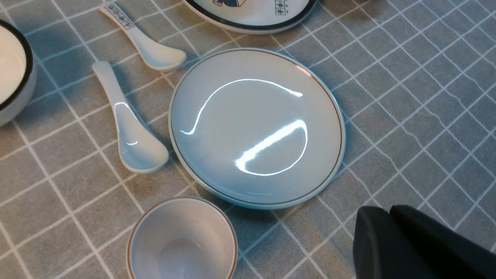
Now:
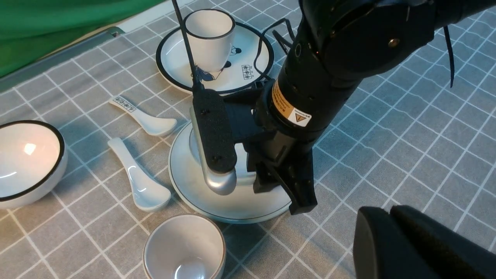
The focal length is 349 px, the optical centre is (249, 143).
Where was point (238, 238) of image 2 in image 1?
[243, 223]
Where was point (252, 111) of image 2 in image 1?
moved
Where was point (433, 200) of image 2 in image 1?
[470, 212]
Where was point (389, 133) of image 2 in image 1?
[435, 121]
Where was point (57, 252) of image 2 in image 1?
[12, 205]
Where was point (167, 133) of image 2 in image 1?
[171, 69]
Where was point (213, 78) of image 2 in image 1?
[237, 4]
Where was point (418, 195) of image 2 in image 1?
[455, 203]
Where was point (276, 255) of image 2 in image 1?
[286, 251]
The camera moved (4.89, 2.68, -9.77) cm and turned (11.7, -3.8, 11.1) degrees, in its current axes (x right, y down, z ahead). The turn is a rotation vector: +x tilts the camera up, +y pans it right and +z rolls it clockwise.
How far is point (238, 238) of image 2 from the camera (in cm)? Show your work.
Same point in image 1: (243, 223)
Lens distortion: small
With the camera's turn undone = (243, 223) rotated by (-11.7, 3.8, -11.1) degrees = (290, 300)
Parallax in y = 300 - 238 = 62 px
Pixels from centre = 300 - 143 = 157 px
Depth = (focal length * move down - pixels from centre * move ahead) / parallax = (349 * 2.68 - 157 * (-9.77)) / 62 = (935.32 - (-1533.89)) / 62 = 2469.21 / 62 = 39.8 cm
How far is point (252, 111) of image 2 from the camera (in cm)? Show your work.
Same point in image 1: it moved, so can't triangulate
Estimated depth ≈ 31.0 cm
